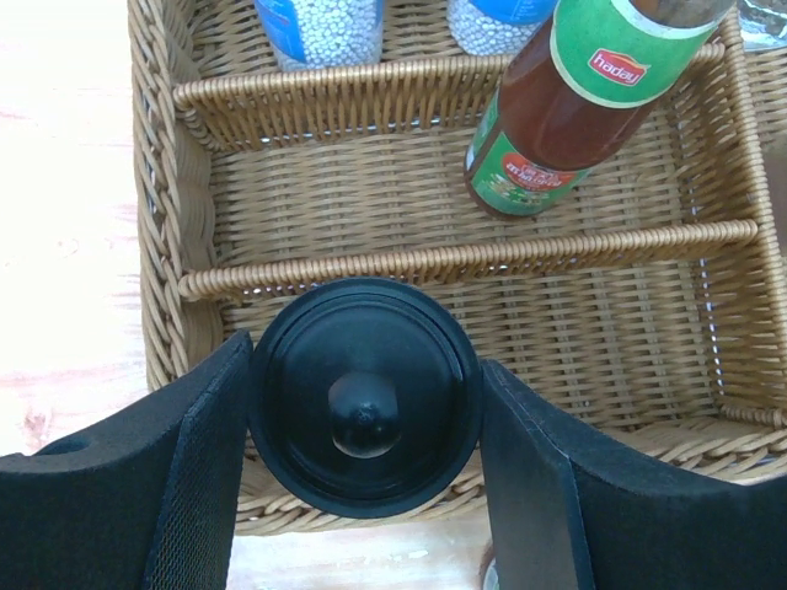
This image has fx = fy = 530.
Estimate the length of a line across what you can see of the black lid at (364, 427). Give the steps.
Real size ≈ 5.8 cm
Edges: (358, 516), (375, 279)
Size in pixels = √((375 − 358)² + (516 − 279)²) = 238 px
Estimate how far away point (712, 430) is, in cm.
23.9
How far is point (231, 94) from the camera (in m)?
0.236
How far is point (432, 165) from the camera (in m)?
0.288
